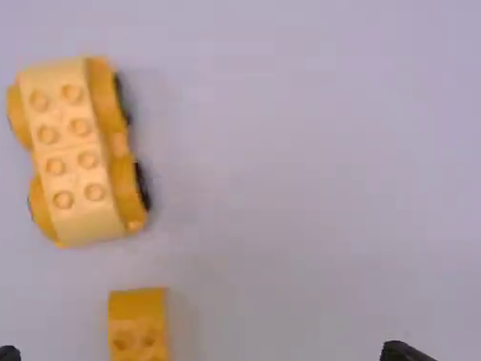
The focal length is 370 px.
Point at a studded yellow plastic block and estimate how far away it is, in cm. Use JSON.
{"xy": [136, 311], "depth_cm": 19.6}
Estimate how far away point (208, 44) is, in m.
0.204
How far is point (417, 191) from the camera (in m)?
0.213
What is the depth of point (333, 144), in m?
0.210
